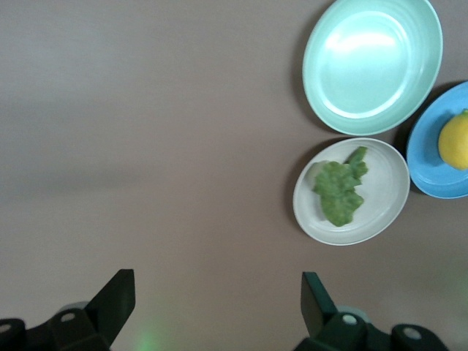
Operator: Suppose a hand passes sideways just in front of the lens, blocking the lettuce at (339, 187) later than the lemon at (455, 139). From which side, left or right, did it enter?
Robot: right
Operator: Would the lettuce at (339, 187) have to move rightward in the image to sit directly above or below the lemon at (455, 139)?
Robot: yes
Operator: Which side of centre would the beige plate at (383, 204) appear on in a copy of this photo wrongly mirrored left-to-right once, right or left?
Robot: left
